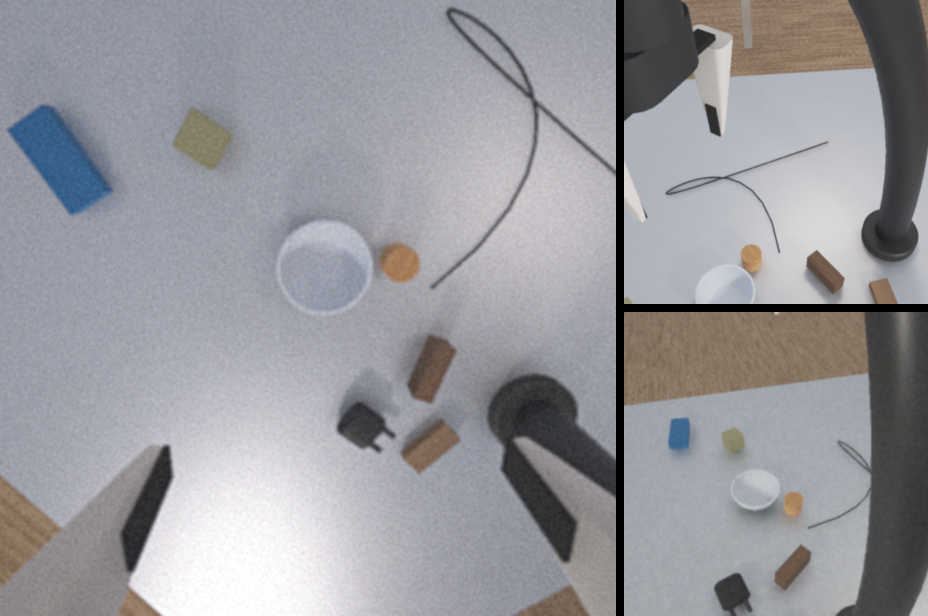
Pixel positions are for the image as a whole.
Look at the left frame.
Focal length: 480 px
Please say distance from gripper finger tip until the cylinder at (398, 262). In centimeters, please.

Distance is 30.9 cm.

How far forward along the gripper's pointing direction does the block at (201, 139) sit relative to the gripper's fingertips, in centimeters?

29.0 cm from the fingertips.

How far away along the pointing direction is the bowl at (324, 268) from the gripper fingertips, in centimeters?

Around 32.3 cm to go.

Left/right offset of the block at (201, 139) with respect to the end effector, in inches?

3.6 in left, approximately.

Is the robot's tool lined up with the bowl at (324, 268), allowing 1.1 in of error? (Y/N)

Y

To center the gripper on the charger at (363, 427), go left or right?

Right, I think.

